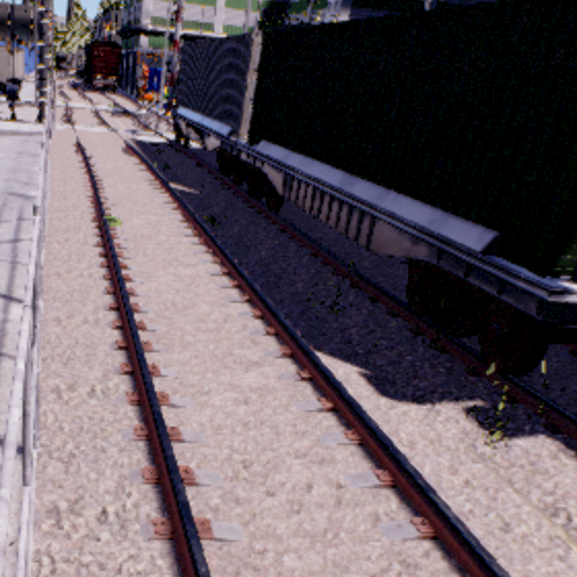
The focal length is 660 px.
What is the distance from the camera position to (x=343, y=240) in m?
16.0

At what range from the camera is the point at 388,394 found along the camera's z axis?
804 cm

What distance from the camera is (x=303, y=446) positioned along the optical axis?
6.32 metres

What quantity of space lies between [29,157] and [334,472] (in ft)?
69.3

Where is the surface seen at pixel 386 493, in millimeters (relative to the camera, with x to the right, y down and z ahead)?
(837, 1776, 5754)

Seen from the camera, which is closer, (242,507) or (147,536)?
(147,536)

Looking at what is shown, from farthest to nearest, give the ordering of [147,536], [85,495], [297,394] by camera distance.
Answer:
[297,394], [85,495], [147,536]

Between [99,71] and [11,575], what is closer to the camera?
[11,575]

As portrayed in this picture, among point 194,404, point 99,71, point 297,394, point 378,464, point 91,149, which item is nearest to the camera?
point 378,464

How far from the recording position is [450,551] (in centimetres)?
504

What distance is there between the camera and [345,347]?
370 inches

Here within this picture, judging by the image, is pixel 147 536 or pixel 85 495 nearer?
pixel 147 536

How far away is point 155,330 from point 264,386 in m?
1.89

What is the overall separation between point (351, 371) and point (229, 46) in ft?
53.0

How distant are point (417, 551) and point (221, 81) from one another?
19.9m

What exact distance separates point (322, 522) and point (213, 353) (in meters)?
3.45

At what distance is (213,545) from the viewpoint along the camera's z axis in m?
4.56

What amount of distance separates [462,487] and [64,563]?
3701mm

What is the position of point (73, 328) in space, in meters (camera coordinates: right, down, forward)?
(-2.79, 0.49, 8.33)

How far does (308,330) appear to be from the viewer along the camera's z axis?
31.6 feet

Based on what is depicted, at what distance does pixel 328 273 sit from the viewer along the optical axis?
42.1 feet

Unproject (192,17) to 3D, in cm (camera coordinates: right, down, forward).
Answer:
(-1124, -2889, 7917)

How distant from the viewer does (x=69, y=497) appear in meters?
4.85
